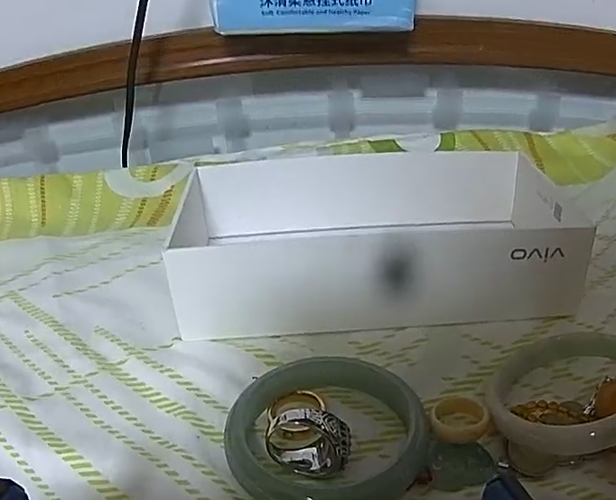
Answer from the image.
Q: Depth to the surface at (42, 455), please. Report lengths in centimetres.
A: I'd estimate 18.1 centimeters.
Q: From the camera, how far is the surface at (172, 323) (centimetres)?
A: Maybe 24.9 centimeters.
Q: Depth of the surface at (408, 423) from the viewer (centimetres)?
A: The surface at (408, 423) sits about 18.5 centimeters away.
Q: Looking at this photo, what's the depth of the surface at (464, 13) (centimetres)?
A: About 44.2 centimeters from the camera.
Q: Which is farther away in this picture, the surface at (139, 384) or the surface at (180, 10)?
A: The surface at (180, 10) is further away.
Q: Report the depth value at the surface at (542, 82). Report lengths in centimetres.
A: Around 46.5 centimeters.
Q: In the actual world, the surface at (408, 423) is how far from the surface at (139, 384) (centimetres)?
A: Approximately 10.9 centimeters.
